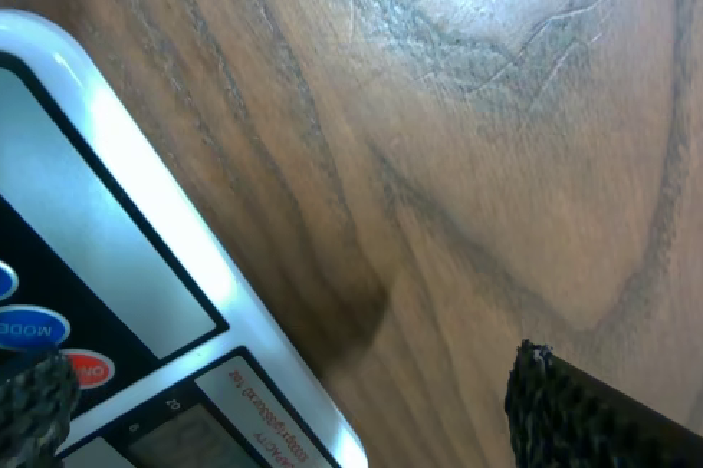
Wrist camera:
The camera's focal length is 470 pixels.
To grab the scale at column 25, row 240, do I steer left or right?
left
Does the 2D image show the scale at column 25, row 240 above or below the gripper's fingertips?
above
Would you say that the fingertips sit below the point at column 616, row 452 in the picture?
no
